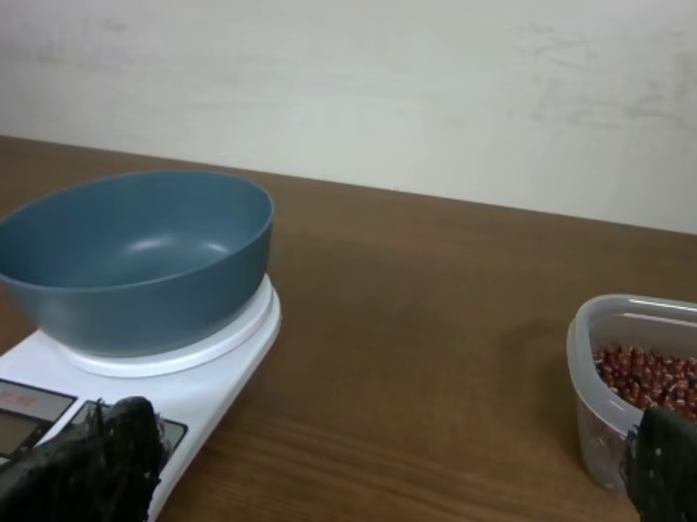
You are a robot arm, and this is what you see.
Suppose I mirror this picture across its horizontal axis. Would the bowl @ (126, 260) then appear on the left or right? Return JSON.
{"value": "left"}
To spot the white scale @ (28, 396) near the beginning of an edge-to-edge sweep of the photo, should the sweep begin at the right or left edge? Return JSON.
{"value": "left"}
